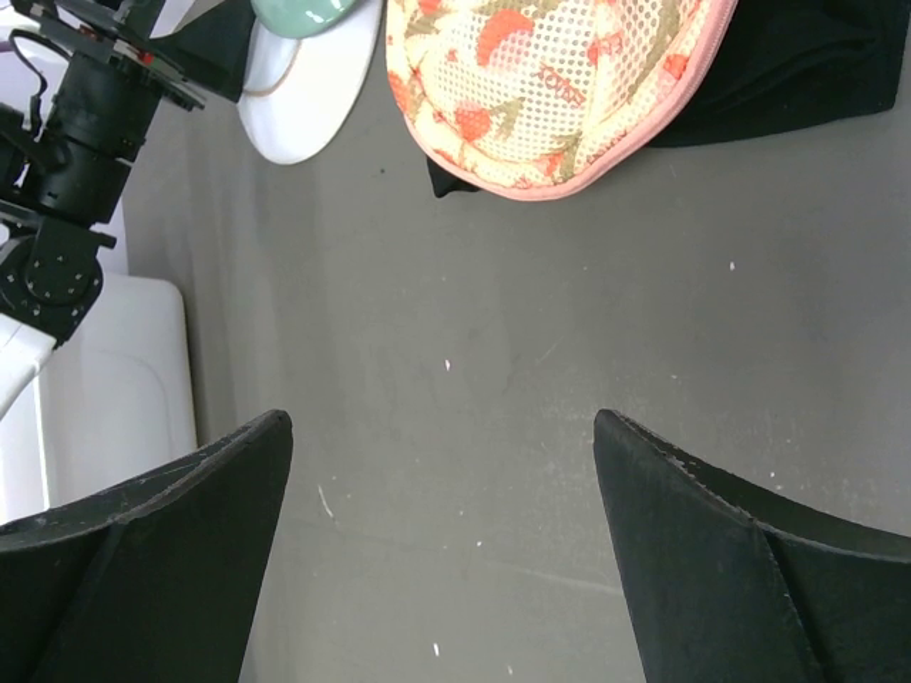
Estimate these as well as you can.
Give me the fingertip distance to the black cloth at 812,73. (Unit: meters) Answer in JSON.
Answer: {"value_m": 0.176}
